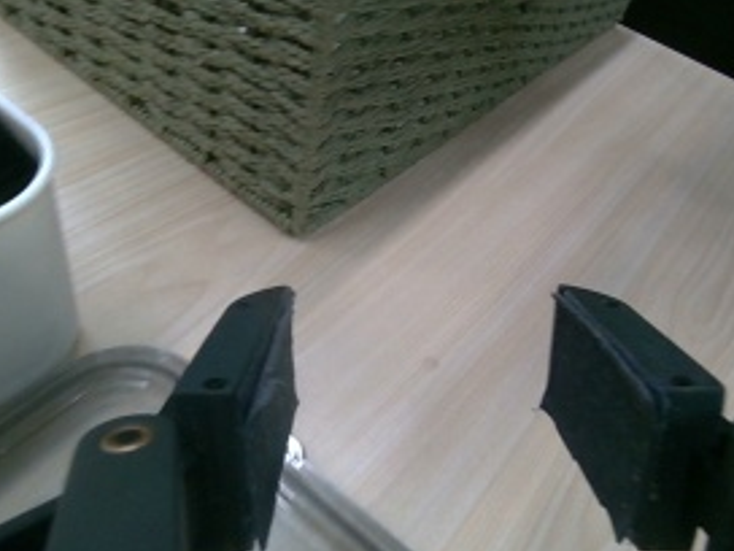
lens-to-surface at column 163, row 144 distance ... 281mm.
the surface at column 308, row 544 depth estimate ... 172mm.
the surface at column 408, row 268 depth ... 256mm.
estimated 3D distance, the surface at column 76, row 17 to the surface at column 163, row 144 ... 71mm.
